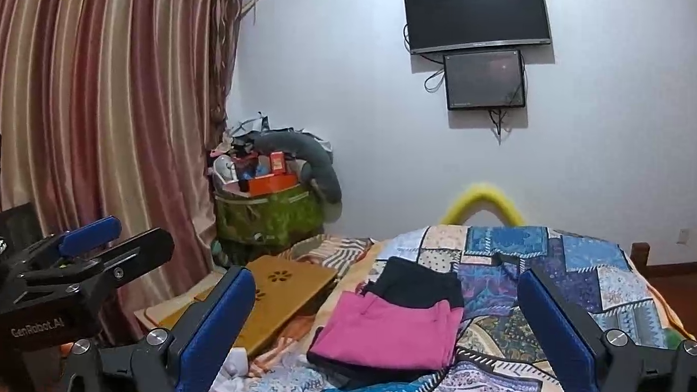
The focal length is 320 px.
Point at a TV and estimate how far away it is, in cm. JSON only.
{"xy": [483, 8], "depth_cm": 133.7}
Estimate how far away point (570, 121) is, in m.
1.368
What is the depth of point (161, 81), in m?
1.444
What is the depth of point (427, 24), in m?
1.466
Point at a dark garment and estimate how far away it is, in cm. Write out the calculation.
Location: (407, 283)
Opposite edges: (379, 276), (463, 298)
Size in pixels = √((463 - 379)² + (298 - 276)²) = 87 px
True size ≈ 19.2 cm
Distance from the camera = focal length × true size / size in pixels = 320 × 19.2 / 87 = 70.6 cm
